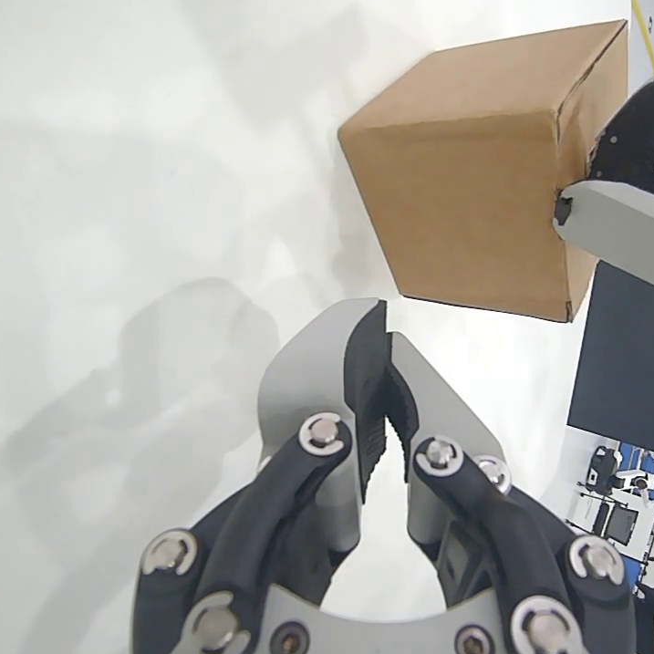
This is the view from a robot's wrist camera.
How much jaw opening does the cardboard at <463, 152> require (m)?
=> Around 0.086 m across.
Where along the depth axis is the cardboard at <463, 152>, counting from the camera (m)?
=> The camera is 0.138 m from the cardboard at <463, 152>.
